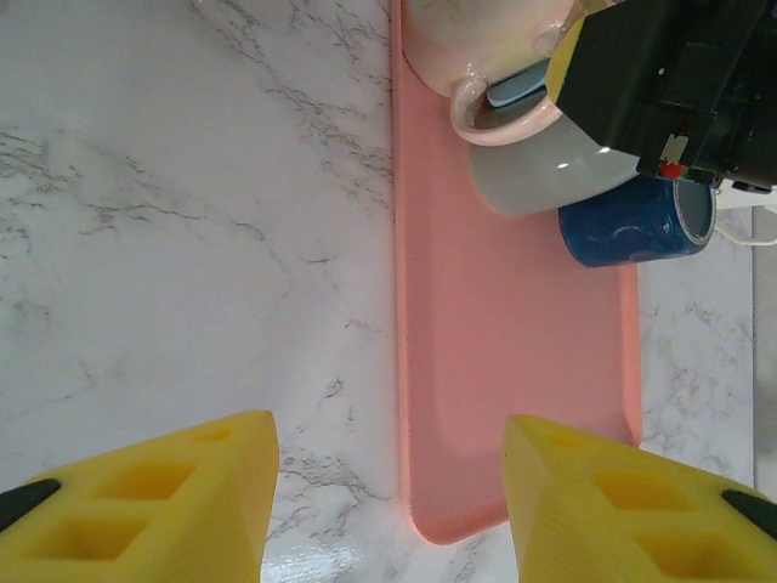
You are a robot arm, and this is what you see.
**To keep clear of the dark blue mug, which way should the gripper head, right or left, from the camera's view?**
left

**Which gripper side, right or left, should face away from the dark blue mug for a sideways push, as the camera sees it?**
left

